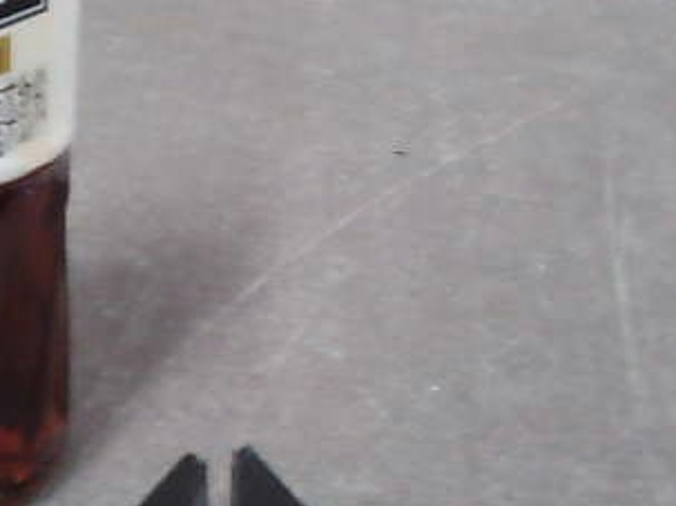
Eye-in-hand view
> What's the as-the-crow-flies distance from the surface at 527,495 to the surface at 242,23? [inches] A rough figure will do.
Roughly 13 in.
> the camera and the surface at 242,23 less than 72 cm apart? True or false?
true
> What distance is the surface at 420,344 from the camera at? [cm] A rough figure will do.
Roughly 34 cm.
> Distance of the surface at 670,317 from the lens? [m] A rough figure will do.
It's roughly 0.39 m from the lens.
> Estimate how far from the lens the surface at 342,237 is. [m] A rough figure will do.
Maybe 0.39 m.
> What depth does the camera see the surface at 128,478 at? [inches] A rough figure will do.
I'd estimate 11 in.
